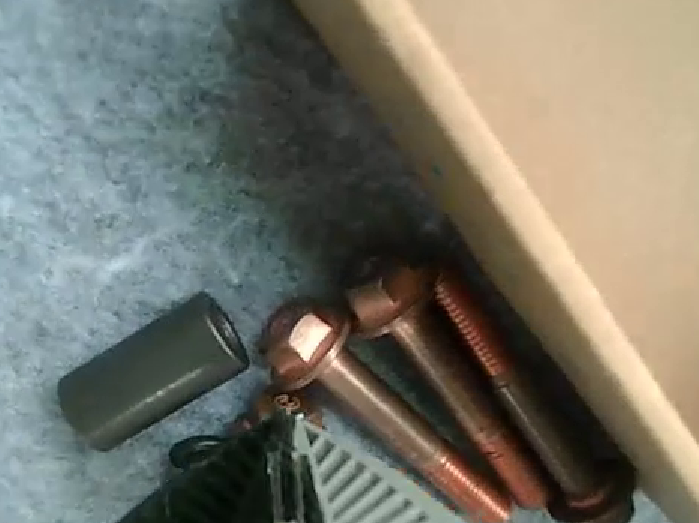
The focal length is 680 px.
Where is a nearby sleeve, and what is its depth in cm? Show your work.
Pixel: (153, 369)
Edges: (128, 336), (173, 413)
Size in the image = √((173 - 128)² + (413 - 336)²) = 89 px
Real size ≈ 1.7 cm
Depth = focal length · real size / size in the image = 680 · 1.7 / 89 = 13.0 cm
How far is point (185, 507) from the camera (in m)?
0.103
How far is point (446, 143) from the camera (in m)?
0.089
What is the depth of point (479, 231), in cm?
11.6
